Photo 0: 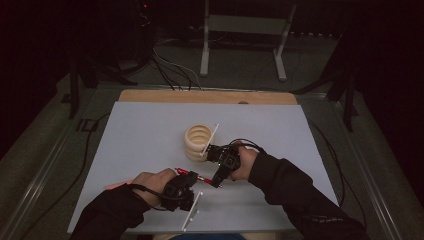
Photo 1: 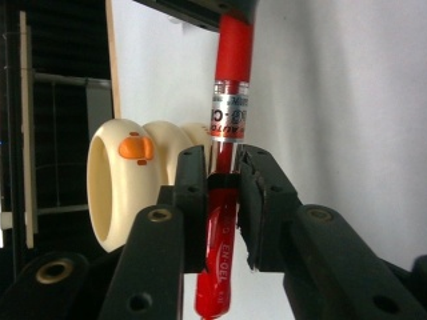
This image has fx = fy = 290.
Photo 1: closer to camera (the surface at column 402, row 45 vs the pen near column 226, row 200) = the pen near column 226, row 200
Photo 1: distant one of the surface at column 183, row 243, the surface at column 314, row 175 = the surface at column 314, row 175
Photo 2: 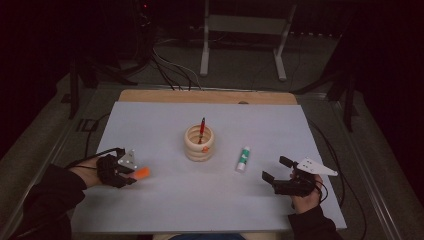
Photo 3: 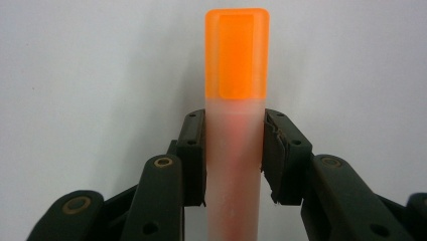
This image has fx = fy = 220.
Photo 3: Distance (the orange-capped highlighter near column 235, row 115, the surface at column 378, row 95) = 11.6 centimetres
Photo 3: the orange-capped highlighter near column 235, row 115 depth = 7.9 centimetres
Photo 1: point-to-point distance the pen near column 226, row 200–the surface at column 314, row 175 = 10.1 centimetres
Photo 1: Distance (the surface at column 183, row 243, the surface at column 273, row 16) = 18.7 centimetres
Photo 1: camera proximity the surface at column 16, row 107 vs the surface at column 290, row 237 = the surface at column 290, row 237
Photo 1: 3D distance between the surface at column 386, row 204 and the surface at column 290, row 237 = 9.6 centimetres
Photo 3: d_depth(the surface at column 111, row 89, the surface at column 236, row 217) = 7.1 centimetres
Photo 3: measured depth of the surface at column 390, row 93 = 13.9 centimetres
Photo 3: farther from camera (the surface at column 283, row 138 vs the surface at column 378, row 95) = the surface at column 378, row 95
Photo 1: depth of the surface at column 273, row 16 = 20.0 centimetres
